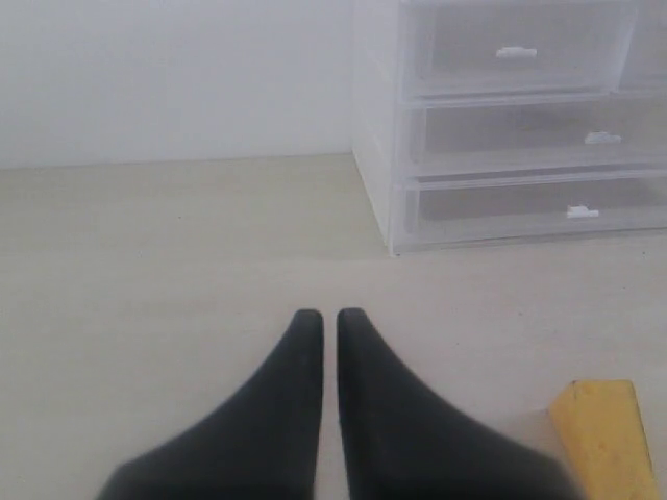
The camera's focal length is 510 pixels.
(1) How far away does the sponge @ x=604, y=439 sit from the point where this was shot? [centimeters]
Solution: Somewhere near 27.9 centimeters.
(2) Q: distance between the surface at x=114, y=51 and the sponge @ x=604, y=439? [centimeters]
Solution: Looks like 58.9 centimeters.
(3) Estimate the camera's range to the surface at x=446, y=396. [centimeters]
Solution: About 33.9 centimeters from the camera.
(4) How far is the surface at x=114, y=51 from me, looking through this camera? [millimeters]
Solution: Roughly 586 millimeters.
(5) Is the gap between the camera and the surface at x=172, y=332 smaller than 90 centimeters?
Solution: yes
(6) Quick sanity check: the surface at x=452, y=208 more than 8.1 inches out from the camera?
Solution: yes
